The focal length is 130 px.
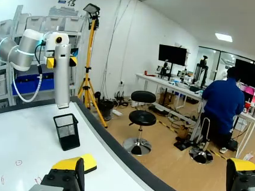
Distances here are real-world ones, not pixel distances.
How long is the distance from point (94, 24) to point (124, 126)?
1.738 meters

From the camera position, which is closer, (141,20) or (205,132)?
(205,132)

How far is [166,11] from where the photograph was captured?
3012 millimetres

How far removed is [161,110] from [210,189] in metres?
2.023

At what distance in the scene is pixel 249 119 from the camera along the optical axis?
98.3 centimetres

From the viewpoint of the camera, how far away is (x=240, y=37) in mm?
2539

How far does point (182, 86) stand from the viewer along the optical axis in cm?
192.9

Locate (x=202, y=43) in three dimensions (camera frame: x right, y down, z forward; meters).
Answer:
(3.357, -2.565, 4.857)

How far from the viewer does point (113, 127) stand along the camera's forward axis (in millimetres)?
2003

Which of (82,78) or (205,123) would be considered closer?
(205,123)

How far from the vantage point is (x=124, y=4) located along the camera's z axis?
8.151ft

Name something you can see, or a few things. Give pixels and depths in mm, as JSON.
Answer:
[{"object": "probe", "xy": [62, 73], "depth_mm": 326}, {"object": "holder", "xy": [66, 131], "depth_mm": 362}, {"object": "eraser", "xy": [87, 163], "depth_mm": 318}]

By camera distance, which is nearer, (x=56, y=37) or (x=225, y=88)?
(x=56, y=37)

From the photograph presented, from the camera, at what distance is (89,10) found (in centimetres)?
151.9

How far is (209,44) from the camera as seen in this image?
4.614m

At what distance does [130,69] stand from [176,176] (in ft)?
8.789

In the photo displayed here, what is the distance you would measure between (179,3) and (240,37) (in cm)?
229.1

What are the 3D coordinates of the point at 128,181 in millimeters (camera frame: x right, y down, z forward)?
(-9, 234, 294)
